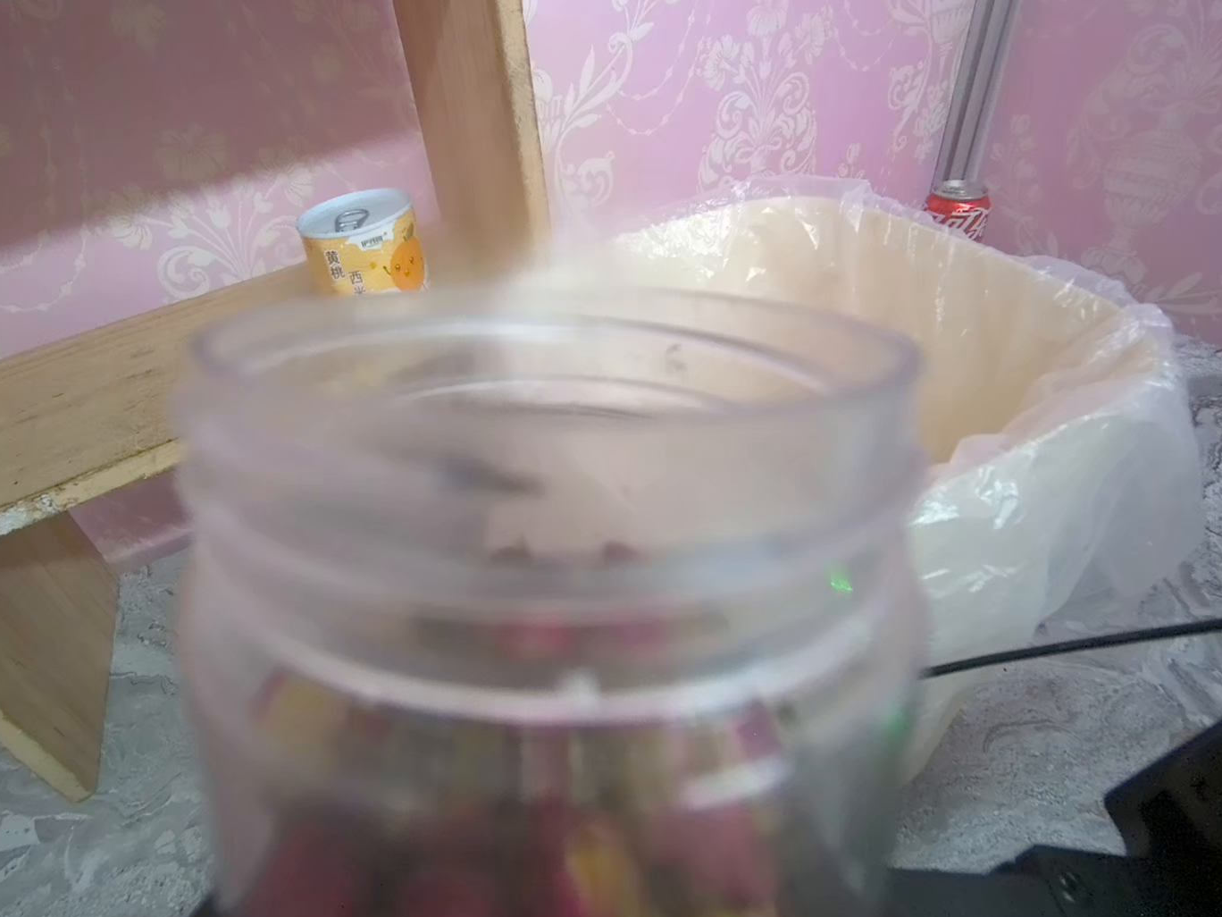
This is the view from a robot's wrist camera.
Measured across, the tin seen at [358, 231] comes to 2.7 inches.
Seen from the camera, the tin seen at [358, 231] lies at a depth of 14.2 inches.
